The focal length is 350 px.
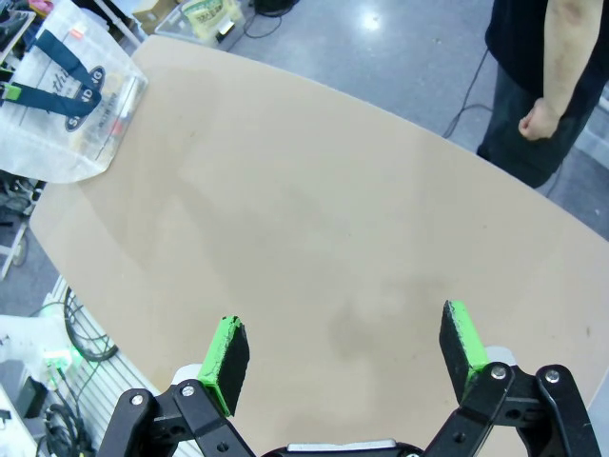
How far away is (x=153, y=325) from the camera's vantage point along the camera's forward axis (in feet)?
1.813

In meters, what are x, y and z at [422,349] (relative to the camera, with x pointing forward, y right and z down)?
(0.439, 0.170, 0.152)

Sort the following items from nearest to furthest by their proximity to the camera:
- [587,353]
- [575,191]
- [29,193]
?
[587,353], [575,191], [29,193]

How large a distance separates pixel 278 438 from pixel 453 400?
0.256 metres

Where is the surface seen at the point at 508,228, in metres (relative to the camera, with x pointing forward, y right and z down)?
(0.449, 0.309, -0.016)

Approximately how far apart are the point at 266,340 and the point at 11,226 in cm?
269.5

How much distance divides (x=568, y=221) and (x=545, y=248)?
0.065m

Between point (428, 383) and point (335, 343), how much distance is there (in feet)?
0.472

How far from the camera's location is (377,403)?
1.426ft

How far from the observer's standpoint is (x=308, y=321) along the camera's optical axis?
0.494 m

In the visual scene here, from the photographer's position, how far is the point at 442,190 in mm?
490

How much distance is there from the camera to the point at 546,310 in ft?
1.314

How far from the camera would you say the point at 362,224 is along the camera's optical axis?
20.06 inches

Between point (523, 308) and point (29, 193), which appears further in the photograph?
point (29, 193)

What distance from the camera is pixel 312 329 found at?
0.489 metres

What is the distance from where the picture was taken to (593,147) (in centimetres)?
113.2

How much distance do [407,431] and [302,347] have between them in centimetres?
19.5

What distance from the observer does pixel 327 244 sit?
515 mm

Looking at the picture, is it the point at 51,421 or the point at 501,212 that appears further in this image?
the point at 51,421

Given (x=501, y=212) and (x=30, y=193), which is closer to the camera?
(x=501, y=212)

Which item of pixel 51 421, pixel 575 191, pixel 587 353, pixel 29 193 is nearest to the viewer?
pixel 587 353

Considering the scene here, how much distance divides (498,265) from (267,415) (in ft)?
1.314

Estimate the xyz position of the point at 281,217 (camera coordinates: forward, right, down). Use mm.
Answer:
(545, -28, -34)
